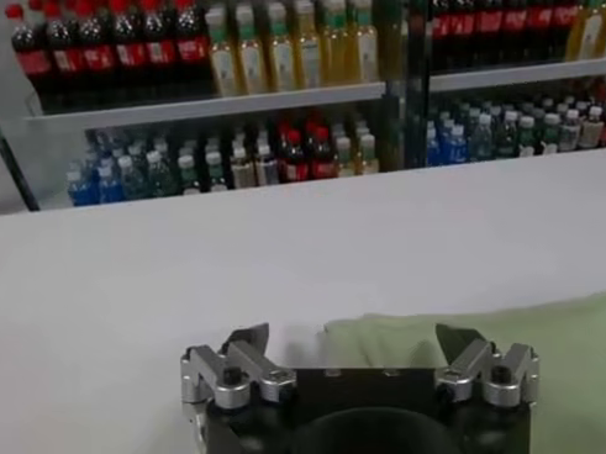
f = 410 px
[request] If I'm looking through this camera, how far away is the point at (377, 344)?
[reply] 24 cm
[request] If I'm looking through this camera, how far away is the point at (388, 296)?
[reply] 27 cm
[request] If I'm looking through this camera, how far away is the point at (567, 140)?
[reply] 118 cm
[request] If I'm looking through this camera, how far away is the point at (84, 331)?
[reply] 27 cm
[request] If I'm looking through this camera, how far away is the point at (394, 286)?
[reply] 28 cm
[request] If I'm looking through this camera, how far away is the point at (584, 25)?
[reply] 105 cm
